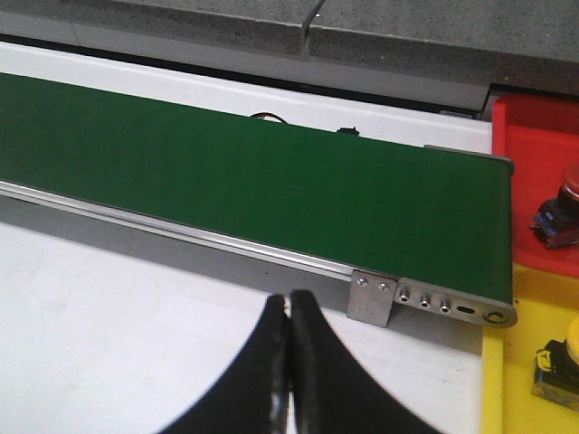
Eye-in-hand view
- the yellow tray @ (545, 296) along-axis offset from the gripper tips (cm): 22.9
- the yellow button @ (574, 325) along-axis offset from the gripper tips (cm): 14.7
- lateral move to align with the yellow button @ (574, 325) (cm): 18.1 right
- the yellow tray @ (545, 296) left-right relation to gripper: right
